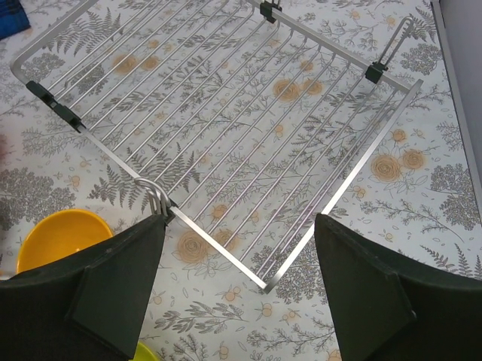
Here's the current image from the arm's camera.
Question: How far away along the pointing direction is the dish rack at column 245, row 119 from the gripper fingertips?
Answer: 10.6 inches.

Question: How far away along the pointing direction is the yellow-orange bowl at column 69, row 231 from the gripper fingertips?
Answer: 3.9 inches.

Question: need to line the fingers up with the yellow-orange bowl at column 69, row 231, which way, left or right?
Answer: Left.

Question: How far to the side of the end effector does the dish rack lie?
Answer: 0.2 inches to the right.

